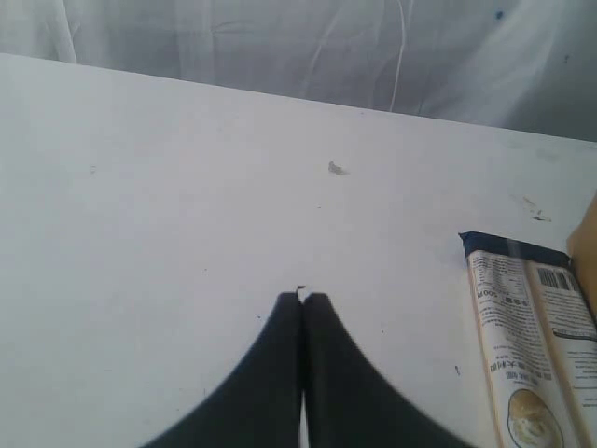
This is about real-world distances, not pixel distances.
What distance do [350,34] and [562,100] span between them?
0.364 meters

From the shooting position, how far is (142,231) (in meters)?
0.392

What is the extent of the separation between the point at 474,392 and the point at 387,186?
258 millimetres

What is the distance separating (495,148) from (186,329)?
1.689ft

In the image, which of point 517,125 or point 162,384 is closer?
point 162,384

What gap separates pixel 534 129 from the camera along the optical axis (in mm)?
795

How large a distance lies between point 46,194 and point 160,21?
18.01 inches

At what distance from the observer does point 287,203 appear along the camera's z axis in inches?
18.01

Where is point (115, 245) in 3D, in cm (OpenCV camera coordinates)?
(-14.7, 3.4, 37.3)

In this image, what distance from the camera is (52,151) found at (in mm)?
489

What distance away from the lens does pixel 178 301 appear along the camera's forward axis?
13.02 inches

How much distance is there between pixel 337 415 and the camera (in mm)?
66

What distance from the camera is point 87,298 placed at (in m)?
0.324

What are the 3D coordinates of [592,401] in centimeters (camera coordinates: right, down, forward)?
(18.6, 12.5, 29.1)

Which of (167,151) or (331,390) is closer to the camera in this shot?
(331,390)

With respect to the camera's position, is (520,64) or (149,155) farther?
(520,64)

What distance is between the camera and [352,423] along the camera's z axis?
0.065 meters
